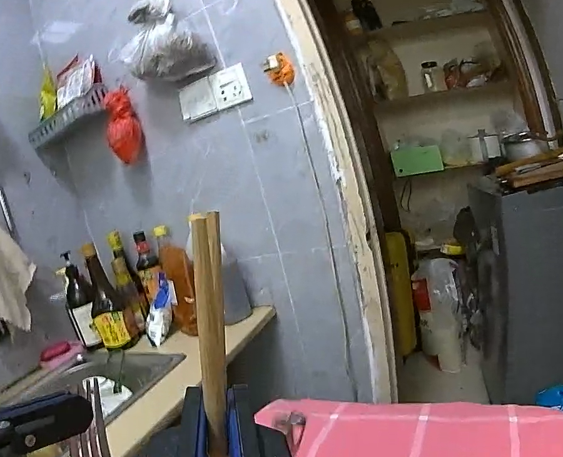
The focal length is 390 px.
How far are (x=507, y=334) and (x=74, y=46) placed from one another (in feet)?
4.971

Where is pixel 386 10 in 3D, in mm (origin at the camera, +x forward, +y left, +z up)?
(1752, -595, 1169)

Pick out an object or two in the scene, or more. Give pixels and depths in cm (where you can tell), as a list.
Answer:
- metal fork [91, 440]
- chopsticks [216, 339]: 10.1 cm

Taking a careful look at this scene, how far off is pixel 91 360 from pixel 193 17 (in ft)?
2.735

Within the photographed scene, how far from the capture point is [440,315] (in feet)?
5.105

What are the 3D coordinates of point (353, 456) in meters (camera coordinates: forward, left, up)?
(0.323, -0.079, -0.215)

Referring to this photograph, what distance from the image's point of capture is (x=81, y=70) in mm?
824

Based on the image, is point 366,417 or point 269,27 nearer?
point 366,417

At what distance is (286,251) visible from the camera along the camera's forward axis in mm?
828

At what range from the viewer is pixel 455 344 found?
5.143 feet

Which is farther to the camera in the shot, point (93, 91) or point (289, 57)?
point (93, 91)

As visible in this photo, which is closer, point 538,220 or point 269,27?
point 269,27

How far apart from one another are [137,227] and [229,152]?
13.37 inches

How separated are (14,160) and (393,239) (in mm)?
1420

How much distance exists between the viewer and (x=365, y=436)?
0.353 m

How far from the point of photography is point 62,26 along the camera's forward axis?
893 mm

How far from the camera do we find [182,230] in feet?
2.984

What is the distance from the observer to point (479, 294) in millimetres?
1516
